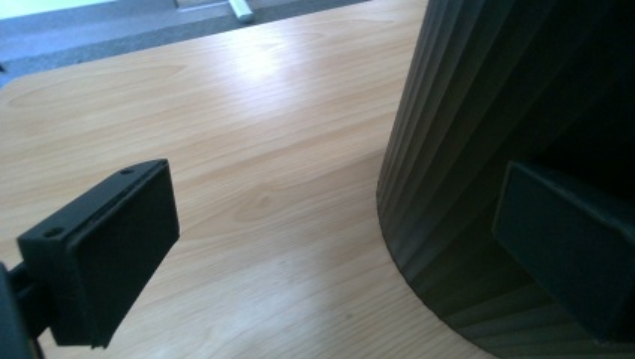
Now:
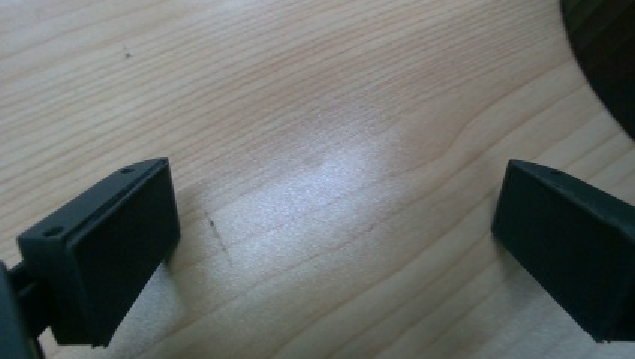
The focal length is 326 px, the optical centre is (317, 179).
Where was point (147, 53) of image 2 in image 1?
[359, 313]
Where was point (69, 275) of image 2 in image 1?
on the gripper
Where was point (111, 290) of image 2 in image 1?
on the gripper
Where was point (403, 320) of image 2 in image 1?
out of view
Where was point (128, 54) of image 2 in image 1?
[348, 313]
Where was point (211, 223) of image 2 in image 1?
out of view
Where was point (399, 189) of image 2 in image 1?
out of view
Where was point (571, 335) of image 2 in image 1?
out of view
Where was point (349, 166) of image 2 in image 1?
out of view
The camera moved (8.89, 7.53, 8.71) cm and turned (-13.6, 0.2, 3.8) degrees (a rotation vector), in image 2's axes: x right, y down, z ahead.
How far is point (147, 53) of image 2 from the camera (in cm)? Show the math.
Same point in image 1: (359, 313)
Lens distortion: small
Without the rotation = (359, 313) rotated by (13.6, -0.2, -3.8) degrees = (361, 226)
Shift in x = 361 - 147 = 214 px
Pixels from centre = 361 - 317 = 44 px
Depth = (focal length × move right - pixels from centre × move ahead) / shift = (326 × 8.89 - 44 × 8.71) / 214 = (2898.14 - 383.24) / 214 = 2514.9 / 214 = 11.8 cm
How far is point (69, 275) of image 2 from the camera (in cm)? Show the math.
Same point in image 1: it moves with the camera, so can't triangulate
Depth ≈ 5.4 cm
